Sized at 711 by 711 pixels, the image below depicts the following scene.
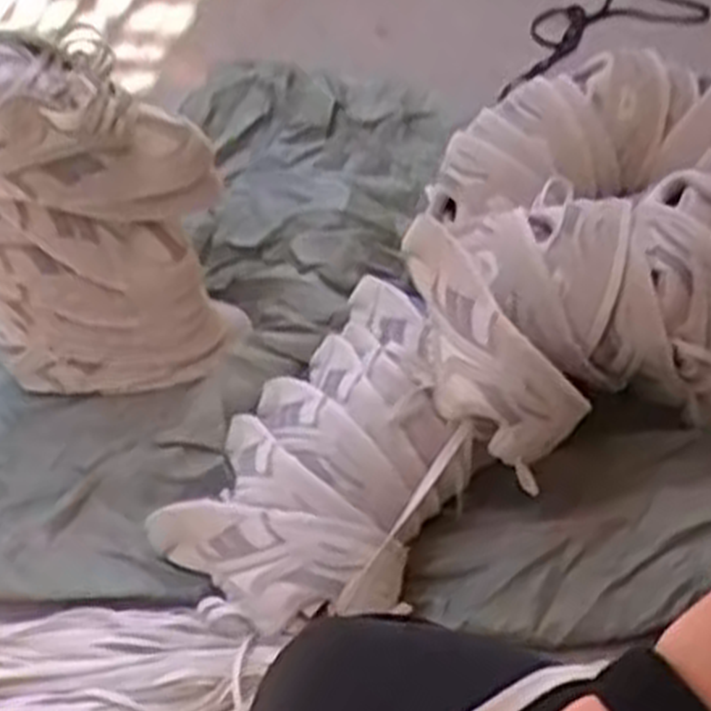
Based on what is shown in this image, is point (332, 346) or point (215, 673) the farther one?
point (332, 346)

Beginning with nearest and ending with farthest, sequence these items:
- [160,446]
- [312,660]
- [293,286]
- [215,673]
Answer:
[312,660] < [215,673] < [160,446] < [293,286]

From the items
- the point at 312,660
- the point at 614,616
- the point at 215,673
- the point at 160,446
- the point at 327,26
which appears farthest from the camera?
the point at 327,26

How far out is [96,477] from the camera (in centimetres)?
103.3

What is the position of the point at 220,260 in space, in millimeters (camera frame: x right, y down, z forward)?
(-146, -102, 1268)

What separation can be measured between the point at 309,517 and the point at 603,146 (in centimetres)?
54.5

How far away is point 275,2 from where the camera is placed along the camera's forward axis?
1705 mm

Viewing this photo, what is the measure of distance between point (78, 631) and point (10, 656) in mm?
53

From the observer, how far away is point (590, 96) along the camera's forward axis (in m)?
1.181

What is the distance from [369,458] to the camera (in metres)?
0.917

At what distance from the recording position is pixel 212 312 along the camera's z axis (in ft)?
3.784

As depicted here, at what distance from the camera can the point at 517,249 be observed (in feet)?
2.990

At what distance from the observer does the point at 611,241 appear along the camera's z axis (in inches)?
36.89

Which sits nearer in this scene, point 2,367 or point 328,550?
point 328,550

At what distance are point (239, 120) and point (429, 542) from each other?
668 millimetres

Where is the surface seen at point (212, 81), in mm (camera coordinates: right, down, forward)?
(-178, -342, 1476)

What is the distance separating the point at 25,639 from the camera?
86.4cm

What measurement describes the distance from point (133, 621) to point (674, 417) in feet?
1.801

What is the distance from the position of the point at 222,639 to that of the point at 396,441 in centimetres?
20.5

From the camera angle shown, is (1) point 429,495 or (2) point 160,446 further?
(2) point 160,446

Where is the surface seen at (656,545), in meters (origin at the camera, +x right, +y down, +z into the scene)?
(0.247, 0.155, 0.927)

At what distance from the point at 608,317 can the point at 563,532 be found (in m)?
0.181

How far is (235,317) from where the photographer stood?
47.69 inches
